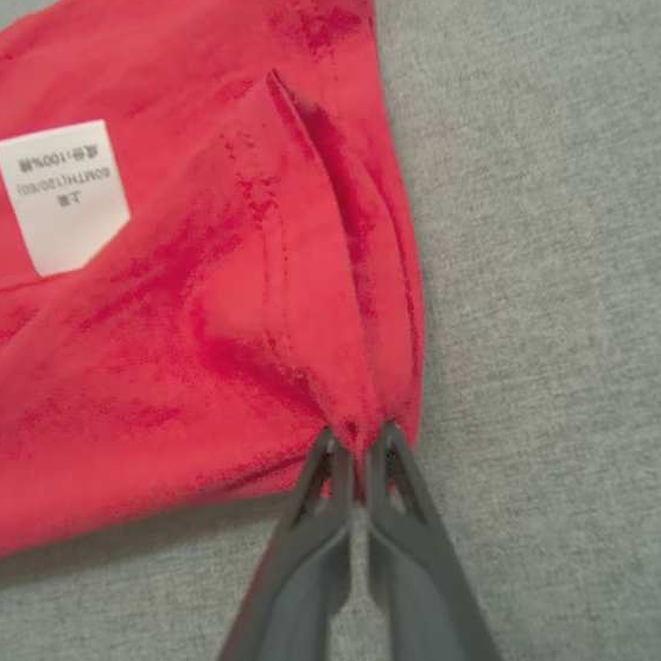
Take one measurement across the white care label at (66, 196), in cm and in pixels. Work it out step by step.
True size ≈ 2.6 cm
Edge pixels: (14, 211), (120, 181)
Size in pixels = √((120 − 14)² + (211 − 181)²) = 110 px
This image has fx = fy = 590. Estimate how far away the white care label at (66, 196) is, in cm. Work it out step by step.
Depth = focal length × true size ÷ size in pixels = 590 × 2.6 ÷ 110 = 13.9 cm
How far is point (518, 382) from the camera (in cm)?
11.6
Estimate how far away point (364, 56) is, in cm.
16.1
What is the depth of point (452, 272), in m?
0.129
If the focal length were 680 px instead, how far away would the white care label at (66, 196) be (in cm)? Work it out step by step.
Depth = focal length × true size ÷ size in pixels = 680 × 2.6 ÷ 110 = 16.1 cm
